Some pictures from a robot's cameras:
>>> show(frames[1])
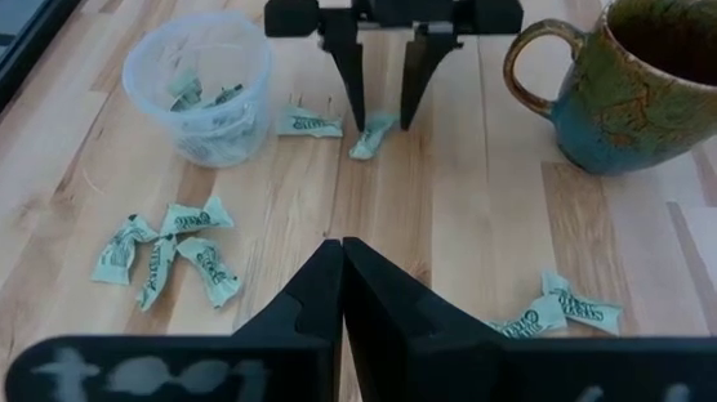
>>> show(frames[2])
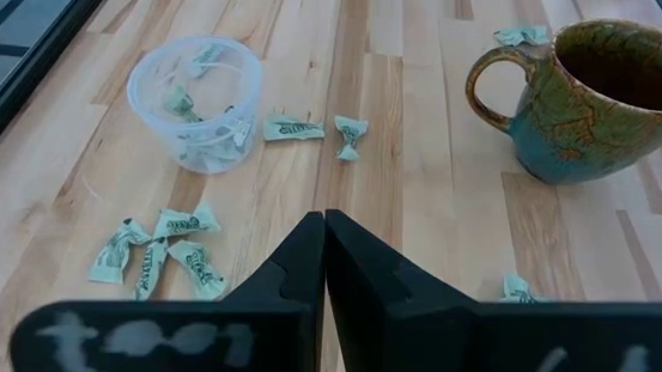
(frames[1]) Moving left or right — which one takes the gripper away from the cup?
right
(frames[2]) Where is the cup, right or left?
left
